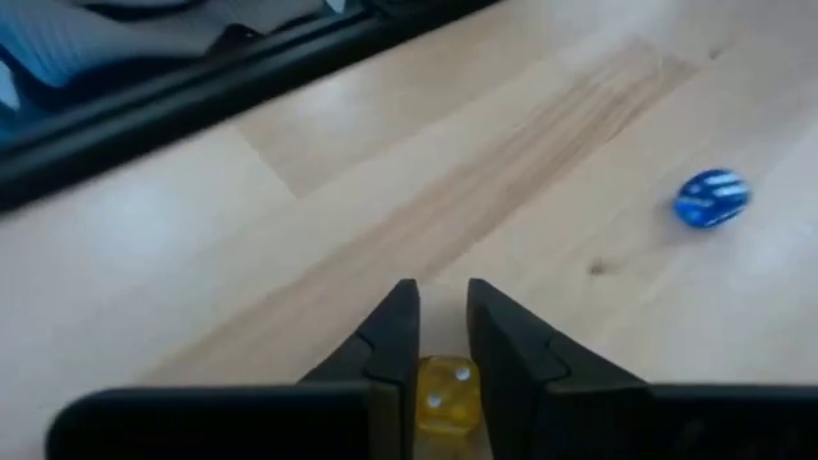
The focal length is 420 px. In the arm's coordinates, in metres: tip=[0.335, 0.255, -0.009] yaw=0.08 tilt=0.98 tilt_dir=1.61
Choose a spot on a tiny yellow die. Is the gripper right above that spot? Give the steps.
Tiny yellow die: pixel (444, 386)
Going straight down, the gripper lands at: (445, 306)
Gap right in the picture ≈ -0.002 m
Gap up in the picture ≈ -0.023 m
Picture right, in the arm's axes = (cos(yaw), sin(yaw)) = (cos(0.08), sin(0.08)) = (0.997, 0.080)
Picture up, in the arm's axes = (-sin(yaw), cos(yaw)) = (-0.080, 0.997)
Move = gap right × picture right + gap up × picture up = -0.002 × (0.997, 0.080) + (-0.023) × (-0.080, 0.997) = (0.000, -0.023) m
Goal = tip + move = (0.335, 0.255) + (0.000, -0.023) = (0.335, 0.232) m
Distance to move = √(0.000² + (-0.023)²) = 0.023 m
Lined up (within 0.02 m)? 0.023 ≥ 0.02, so no
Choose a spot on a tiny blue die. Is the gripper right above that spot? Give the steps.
Tiny blue die: pixel (711, 199)
Going straight down, the gripper lands at: (445, 306)
Gap right in the picture ≈ 0.083 m
Gap up in the picture ≈ 0.032 m
Picture right, in the arm's axes = (cos(yaw), sin(yaw)) = (cos(0.08), sin(0.08)) = (0.997, 0.080)
Picture up, in the arm's axes = (-sin(yaw), cos(yaw)) = (-0.080, 0.997)
Move = gap right × picture right + gap up × picture up = 0.083 × (0.997, 0.080) + 0.032 × (-0.080, 0.997) = (0.080, 0.039) m
Goal = tip + move = (0.335, 0.255) + (0.080, 0.039) = (0.415, 0.294) m
Distance to move = √(0.080² + 0.039²) = 0.089 m
Lined up (within 0.02 m)? 0.089 ≥ 0.02, so no
